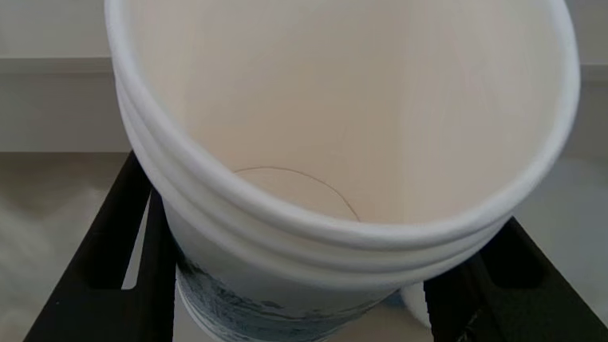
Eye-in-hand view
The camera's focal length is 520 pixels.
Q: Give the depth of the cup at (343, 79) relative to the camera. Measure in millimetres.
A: 136 millimetres
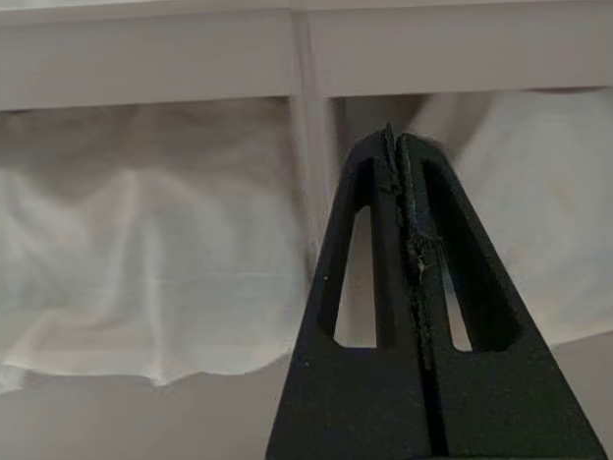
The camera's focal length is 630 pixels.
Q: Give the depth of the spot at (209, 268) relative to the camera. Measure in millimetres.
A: 857 millimetres
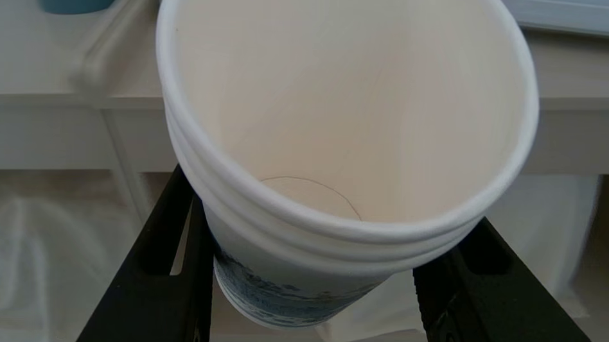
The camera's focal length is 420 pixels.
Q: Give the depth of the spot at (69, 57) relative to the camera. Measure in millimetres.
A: 415 millimetres
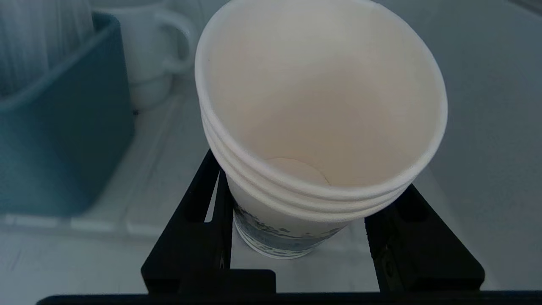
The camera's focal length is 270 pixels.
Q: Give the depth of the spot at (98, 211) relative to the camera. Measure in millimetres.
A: 144 millimetres
